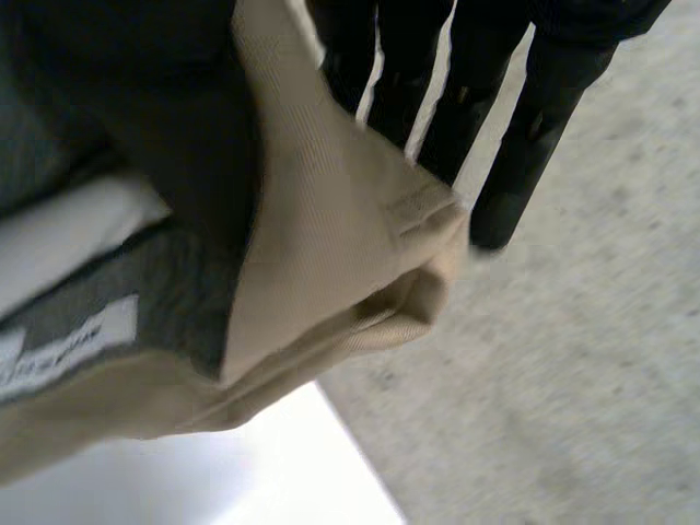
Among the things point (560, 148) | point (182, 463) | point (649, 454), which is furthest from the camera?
point (560, 148)

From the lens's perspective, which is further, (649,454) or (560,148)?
(560,148)

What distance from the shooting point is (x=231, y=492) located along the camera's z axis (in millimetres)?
254

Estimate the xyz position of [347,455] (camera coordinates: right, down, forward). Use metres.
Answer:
(0.001, 0.204, 0.446)

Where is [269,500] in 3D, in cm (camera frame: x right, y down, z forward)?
(-5.0, 15.8, 28.0)

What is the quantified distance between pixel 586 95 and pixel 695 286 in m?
0.238

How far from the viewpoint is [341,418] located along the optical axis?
0.502m

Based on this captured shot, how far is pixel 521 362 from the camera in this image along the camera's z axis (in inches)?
18.27

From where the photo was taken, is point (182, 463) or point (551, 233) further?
point (551, 233)

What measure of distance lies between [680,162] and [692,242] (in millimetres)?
88

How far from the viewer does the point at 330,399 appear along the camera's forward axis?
1.673ft

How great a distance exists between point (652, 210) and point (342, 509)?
432mm

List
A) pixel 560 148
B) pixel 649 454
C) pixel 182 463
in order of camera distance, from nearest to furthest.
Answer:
pixel 182 463, pixel 649 454, pixel 560 148

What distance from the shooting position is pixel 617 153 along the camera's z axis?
475 millimetres

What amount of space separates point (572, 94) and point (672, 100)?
19.14 inches

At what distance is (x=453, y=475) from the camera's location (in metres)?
0.462

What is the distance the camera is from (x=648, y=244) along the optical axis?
0.452 meters

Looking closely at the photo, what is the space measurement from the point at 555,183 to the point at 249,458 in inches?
16.67

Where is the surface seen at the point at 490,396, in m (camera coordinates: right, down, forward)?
(0.157, 0.149, 0.466)

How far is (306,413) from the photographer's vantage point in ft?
1.408

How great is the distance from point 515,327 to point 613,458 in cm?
15.5

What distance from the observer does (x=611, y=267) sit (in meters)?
0.457
